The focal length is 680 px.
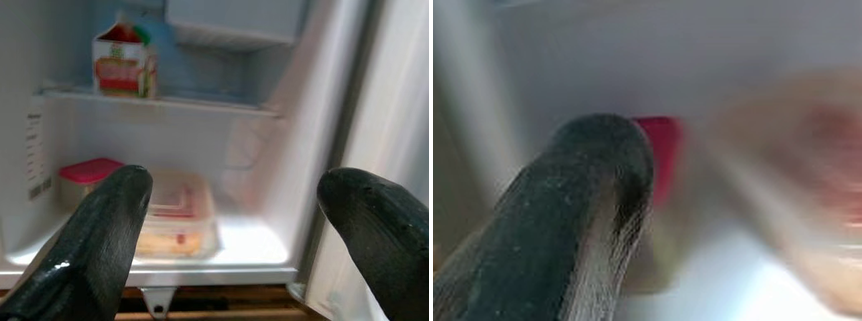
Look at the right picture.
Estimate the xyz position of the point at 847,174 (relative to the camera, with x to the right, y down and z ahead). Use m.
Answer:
(0.113, 0.008, 0.375)

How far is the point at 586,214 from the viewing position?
0.233ft

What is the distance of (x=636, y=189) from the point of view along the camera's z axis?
0.094 m

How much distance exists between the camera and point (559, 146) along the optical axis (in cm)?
8.9

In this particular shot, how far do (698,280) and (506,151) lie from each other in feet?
0.648

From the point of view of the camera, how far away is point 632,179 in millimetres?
91

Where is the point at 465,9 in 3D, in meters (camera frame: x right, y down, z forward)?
(-0.053, -0.044, 0.198)

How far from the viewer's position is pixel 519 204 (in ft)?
0.239

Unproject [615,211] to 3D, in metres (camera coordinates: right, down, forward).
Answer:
(-0.004, 0.006, 0.083)

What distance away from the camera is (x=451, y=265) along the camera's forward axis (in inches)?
2.75

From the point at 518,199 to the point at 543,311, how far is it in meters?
0.016

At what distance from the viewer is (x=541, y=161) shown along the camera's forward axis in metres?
0.084

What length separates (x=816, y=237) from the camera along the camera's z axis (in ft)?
1.143

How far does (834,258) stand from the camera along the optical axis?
1.123 ft
